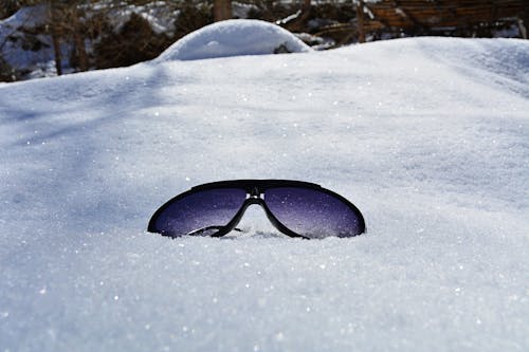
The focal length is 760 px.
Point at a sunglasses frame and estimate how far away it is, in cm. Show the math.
Position in the image: (255, 199)
Endpoints: (153, 214), (348, 201)
Size in pixels = sqrt((348 - 153)^2 + (214 - 201)^2) = 195 px
Actual size ≈ 13.1 cm
Depth = focal length * actual size / size in pixels = 760 * 13.1 / 195 = 51.1 cm
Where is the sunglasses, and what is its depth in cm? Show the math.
Position in the image: (271, 197)
Endpoints: (159, 209), (358, 209)
Size in pixels = 358 - 159 = 199 px
Actual size ≈ 13.2 cm
Depth = focal length * actual size / size in pixels = 760 * 13.2 / 199 = 50.4 cm
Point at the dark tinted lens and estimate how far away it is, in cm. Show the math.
Position in the image: (313, 212)
Endpoints: (265, 198), (363, 227)
Size in pixels = sqrt((363 - 265)^2 + (227 - 198)^2) = 102 px
Actual size ≈ 6.8 cm
Depth = focal length * actual size / size in pixels = 760 * 6.8 / 102 = 50.7 cm
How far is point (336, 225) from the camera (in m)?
0.49
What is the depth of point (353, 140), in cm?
70.7
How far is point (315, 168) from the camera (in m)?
0.64
